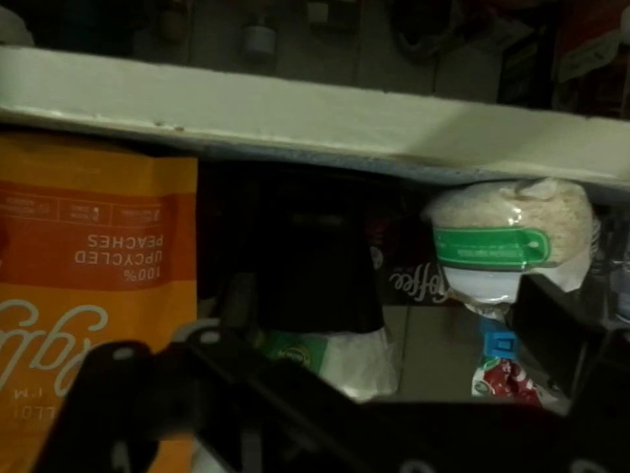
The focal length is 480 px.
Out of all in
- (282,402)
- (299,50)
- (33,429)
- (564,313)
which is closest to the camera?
(282,402)

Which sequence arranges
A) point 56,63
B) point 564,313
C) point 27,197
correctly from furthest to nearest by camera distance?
point 27,197
point 56,63
point 564,313

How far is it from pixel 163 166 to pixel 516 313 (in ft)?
0.505

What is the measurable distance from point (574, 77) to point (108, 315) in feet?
1.202

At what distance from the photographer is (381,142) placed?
6.81 inches

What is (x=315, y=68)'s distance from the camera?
1.533ft

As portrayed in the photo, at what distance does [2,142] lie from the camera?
185mm

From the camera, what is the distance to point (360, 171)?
27.0 cm

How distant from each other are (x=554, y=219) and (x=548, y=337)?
3.04 inches

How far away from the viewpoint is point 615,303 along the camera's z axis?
0.987ft

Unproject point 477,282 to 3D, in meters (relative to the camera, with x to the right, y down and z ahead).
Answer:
(0.078, 0.022, 0.236)

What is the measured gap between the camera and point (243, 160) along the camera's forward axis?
10.53 inches

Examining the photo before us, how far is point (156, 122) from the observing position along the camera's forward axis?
0.534 feet

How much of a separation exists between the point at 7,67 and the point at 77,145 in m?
0.043

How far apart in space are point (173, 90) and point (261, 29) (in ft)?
0.960

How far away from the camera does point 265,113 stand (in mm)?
166

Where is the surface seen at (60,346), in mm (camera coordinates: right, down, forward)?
(-115, 50, 213)

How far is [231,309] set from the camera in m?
0.129

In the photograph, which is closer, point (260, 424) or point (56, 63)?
point (260, 424)

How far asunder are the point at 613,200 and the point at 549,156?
13.7cm

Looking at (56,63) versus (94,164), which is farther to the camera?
(94,164)

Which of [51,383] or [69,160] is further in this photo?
[51,383]

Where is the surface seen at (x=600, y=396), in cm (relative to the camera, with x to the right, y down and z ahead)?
(5.2, 2.9, 9.1)
